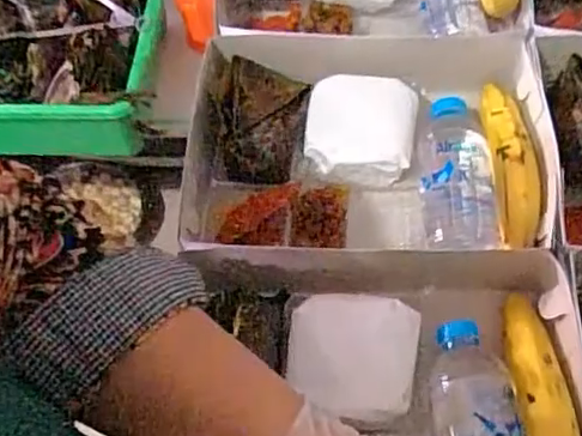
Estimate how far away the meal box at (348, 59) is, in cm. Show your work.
Edges: (188, 139), (555, 139)
Physical span ≈ 30.5 cm
Span in pixels = 555 − 188 = 367 px
Focal length ≈ 680 px
Distance from the camera = focal length × physical span / span in pixels = 680 × 30.5 / 367 = 56.5 cm
